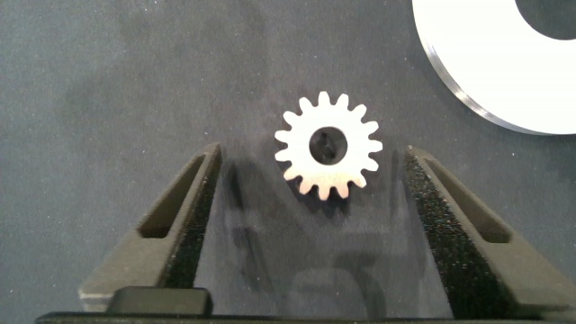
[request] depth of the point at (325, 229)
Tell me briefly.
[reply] Maybe 0.14 m.
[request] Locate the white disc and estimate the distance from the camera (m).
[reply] (491, 63), 0.14 m
